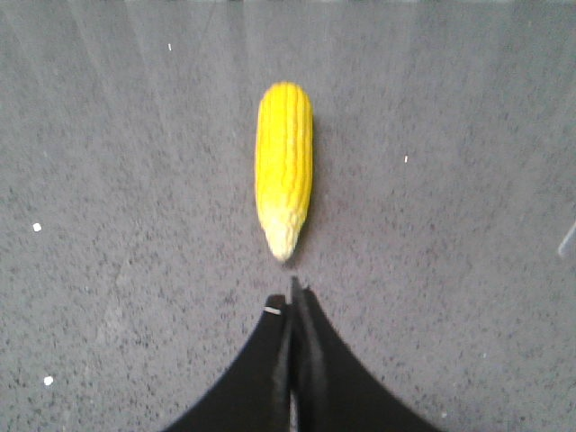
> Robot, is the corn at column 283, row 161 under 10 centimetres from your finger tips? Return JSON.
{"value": false}
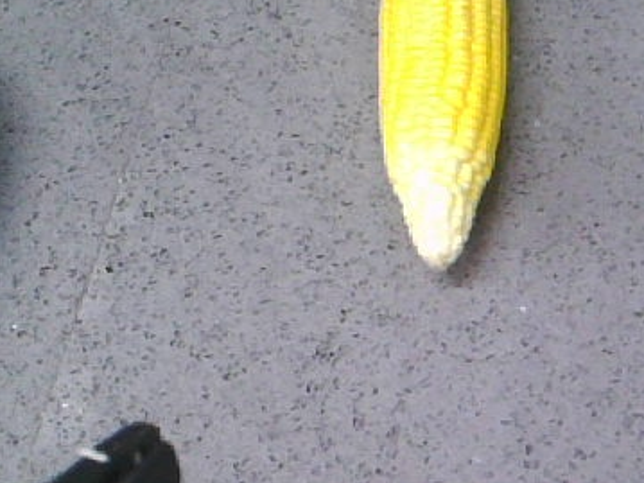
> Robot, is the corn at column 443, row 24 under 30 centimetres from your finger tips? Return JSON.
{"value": true}
